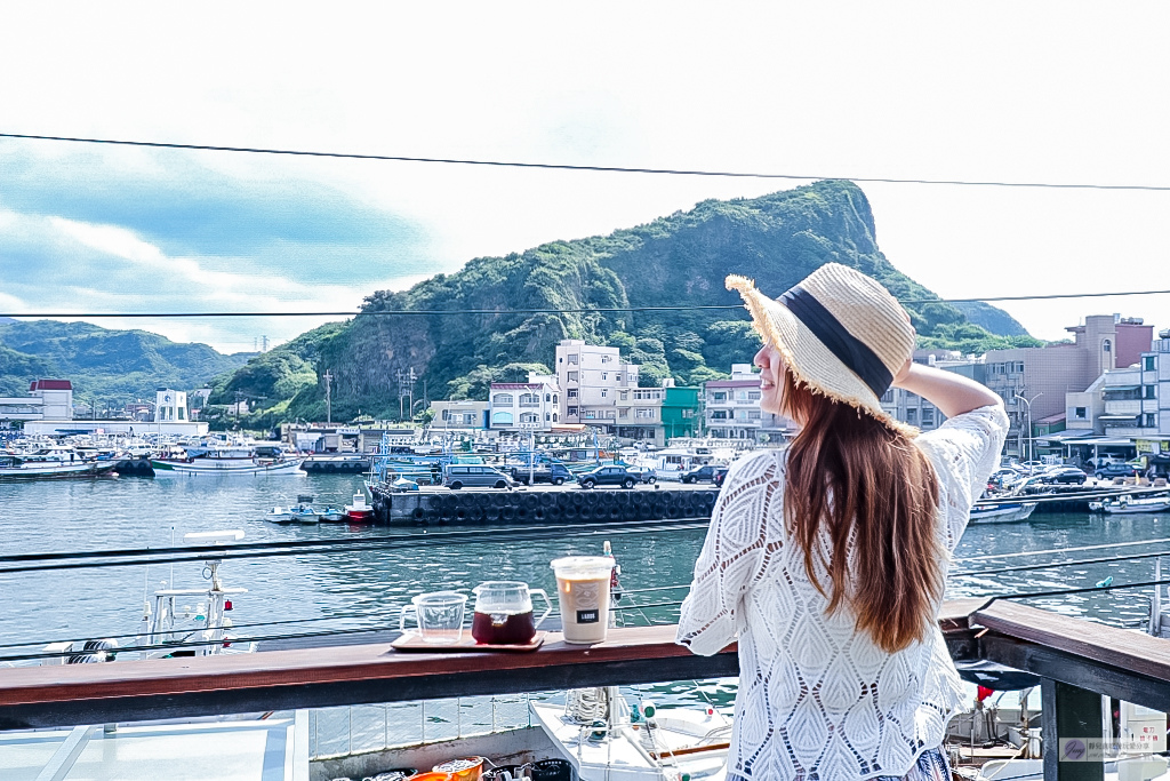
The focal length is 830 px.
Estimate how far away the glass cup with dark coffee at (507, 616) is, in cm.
105.1
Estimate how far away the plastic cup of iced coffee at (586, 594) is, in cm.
105.6
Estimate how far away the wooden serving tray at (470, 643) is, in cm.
102.5
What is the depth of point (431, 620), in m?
1.076
